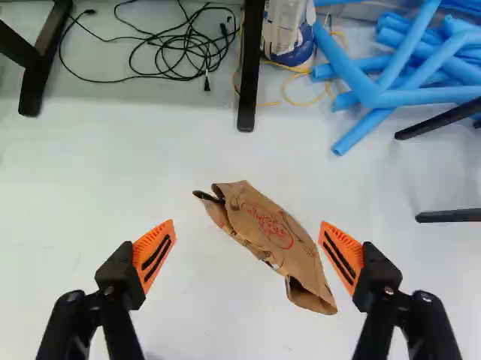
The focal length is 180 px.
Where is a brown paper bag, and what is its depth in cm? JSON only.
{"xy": [258, 223], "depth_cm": 44.2}
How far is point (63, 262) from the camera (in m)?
0.636
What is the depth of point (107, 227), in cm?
66.1
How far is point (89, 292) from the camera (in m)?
0.629
